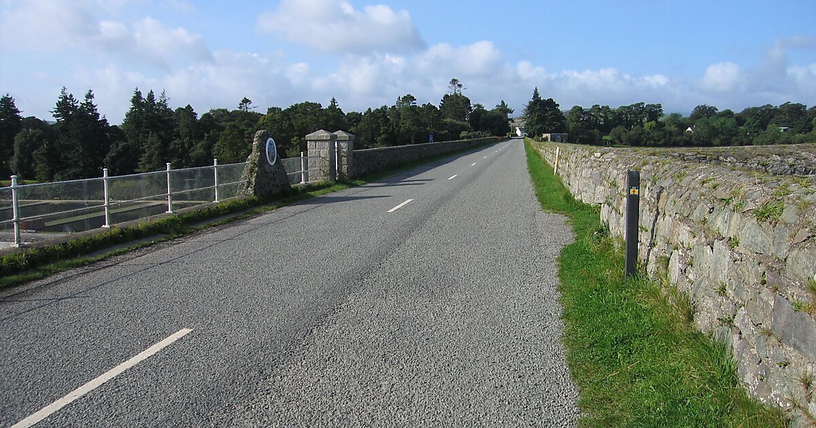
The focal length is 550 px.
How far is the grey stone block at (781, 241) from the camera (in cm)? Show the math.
Opposite edges: (782, 223), (779, 258)
Real size: about 20.3 cm
Size in pixels = sqrt((782 - 779)^2 + (258 - 223)^2) = 35 px
Depth = focal length * real size / size in pixels = 550 * 20.3 / 35 = 319.0 cm
